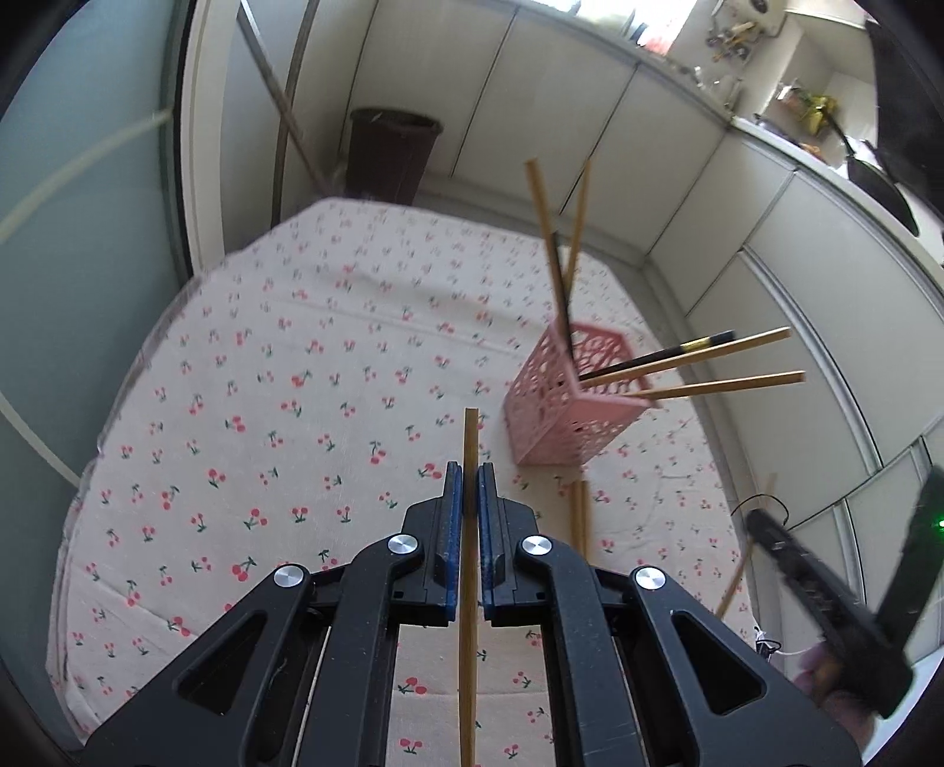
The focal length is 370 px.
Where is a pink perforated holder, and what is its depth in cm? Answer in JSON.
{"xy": [559, 422], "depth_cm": 24.0}
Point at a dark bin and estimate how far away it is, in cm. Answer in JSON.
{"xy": [391, 142], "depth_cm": 74.2}
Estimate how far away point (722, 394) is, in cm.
83.8
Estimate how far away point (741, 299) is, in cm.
79.2
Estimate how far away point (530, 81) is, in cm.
79.5
